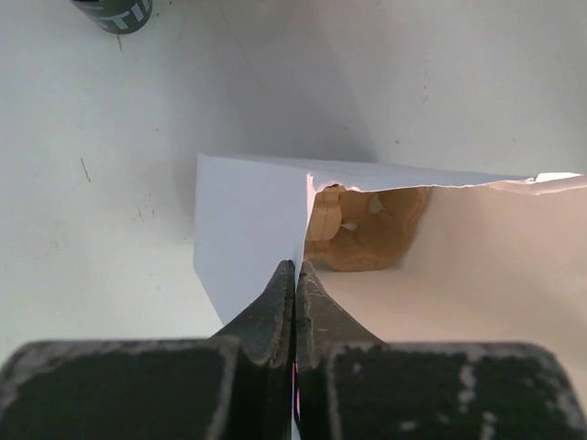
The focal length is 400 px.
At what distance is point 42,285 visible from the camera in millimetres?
409

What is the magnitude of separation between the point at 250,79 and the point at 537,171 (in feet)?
1.164

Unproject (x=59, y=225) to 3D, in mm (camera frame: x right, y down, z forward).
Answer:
(-243, 6, 411)

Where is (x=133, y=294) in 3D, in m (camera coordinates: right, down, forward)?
(-0.169, 0.079, 0.418)

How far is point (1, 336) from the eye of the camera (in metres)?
0.405

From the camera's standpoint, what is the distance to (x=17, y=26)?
40.6 centimetres

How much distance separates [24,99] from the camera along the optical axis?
1.334 ft

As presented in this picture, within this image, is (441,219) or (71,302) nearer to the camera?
(441,219)

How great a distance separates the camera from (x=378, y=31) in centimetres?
44.4

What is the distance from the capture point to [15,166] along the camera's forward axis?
406 millimetres

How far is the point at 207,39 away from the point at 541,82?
393 mm

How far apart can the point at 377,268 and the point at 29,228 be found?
1.184 ft

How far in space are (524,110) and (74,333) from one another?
22.22 inches

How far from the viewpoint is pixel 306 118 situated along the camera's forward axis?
436 mm

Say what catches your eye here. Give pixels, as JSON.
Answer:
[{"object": "paper bag", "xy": [250, 225]}]

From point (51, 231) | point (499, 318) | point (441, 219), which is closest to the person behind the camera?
point (499, 318)

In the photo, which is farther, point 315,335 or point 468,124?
point 468,124

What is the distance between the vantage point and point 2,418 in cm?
3.0
